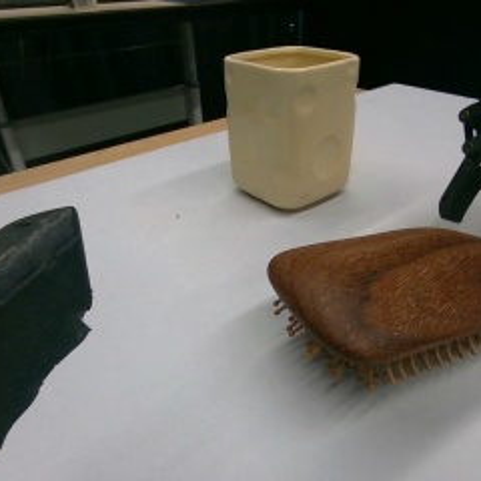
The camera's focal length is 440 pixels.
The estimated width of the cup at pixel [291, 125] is 97 mm.
